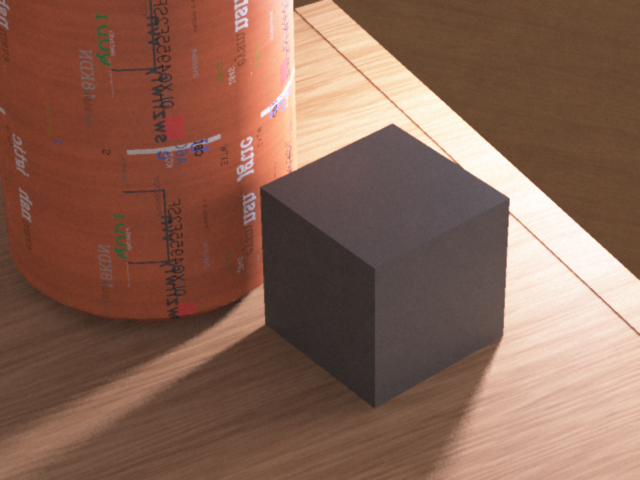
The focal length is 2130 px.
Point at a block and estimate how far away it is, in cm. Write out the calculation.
Location: (384, 262)
Edges: (327, 154), (447, 367)
Size in the image = √((447 − 327)² + (367 − 154)²) = 244 px
Physical size ≈ 7.0 cm
Depth = focal length × physical size / size in the image = 2130 × 7.0 / 244 = 61.1 cm
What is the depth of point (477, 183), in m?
0.597
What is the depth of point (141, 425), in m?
0.592
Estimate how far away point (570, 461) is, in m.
0.578
